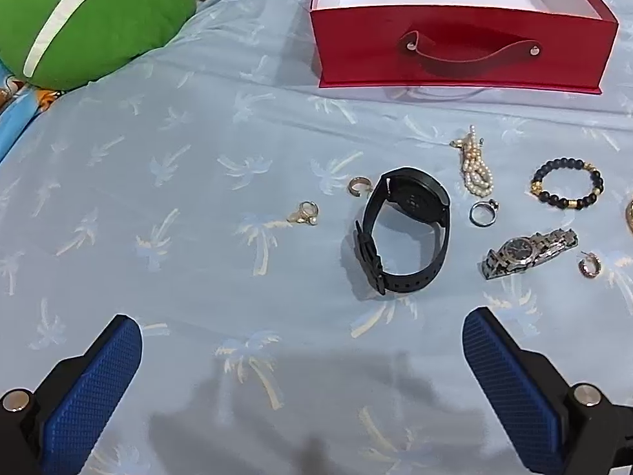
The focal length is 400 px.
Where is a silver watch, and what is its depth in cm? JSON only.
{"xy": [523, 252], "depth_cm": 23.6}
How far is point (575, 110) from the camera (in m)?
0.331
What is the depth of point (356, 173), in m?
0.322
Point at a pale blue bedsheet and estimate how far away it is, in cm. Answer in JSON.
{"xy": [304, 450], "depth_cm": 18.6}
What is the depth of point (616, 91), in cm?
34.7
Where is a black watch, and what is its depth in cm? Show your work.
Position in the image: (419, 196)
Endpoints: (402, 168), (402, 292)
Size in the image = 292 - 168 = 124 px
Physical size ≈ 8.0 cm
Distance from the camera = focal length * physical size / size in the image = 400 * 8.0 / 124 = 25.8 cm
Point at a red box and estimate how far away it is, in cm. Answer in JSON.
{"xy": [401, 10], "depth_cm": 33.4}
